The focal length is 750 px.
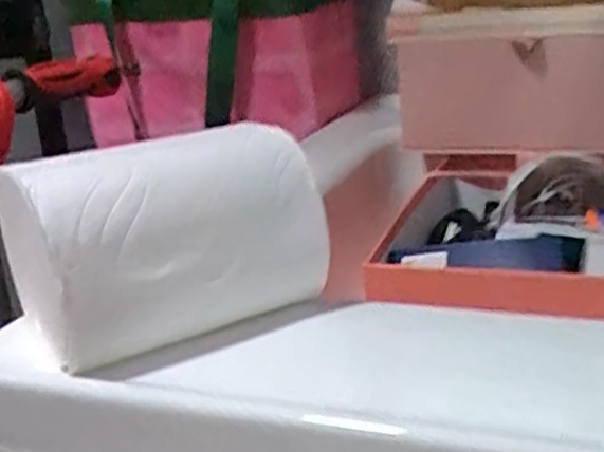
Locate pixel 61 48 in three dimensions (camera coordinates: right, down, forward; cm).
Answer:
(-30.2, -22.4, 93.3)

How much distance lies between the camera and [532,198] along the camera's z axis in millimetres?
605

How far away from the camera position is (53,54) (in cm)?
93.9

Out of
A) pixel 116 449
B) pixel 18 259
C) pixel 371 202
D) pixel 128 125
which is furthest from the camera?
pixel 128 125

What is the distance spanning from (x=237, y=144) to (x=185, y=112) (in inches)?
19.92

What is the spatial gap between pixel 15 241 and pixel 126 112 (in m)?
0.541

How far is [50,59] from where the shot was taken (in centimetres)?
94.2

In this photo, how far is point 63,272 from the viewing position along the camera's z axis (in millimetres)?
292

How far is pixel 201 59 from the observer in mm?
811

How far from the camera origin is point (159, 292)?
1.063ft

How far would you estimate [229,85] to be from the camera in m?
0.814

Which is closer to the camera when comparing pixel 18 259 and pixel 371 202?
pixel 18 259

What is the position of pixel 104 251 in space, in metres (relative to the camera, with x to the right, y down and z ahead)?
(-0.079, 0.010, 0.296)

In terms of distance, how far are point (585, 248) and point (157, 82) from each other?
55.0cm

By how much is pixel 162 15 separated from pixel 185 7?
4.7 cm

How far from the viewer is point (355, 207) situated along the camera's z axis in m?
0.777

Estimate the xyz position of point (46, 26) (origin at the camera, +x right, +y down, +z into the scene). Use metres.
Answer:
(-0.322, -0.251, 0.933)

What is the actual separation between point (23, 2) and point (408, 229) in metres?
0.566

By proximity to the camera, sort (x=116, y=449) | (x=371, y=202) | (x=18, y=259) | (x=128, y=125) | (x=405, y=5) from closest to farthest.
1. (x=116, y=449)
2. (x=18, y=259)
3. (x=405, y=5)
4. (x=371, y=202)
5. (x=128, y=125)

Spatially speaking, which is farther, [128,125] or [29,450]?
[128,125]

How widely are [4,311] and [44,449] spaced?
223 millimetres

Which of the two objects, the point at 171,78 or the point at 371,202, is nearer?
the point at 371,202

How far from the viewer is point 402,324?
412mm
